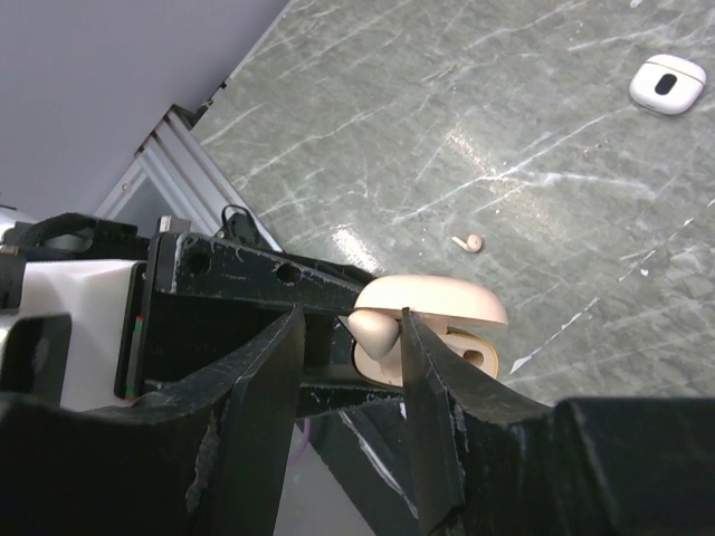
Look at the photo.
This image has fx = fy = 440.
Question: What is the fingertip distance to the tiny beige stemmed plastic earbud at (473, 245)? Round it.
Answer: 32 cm

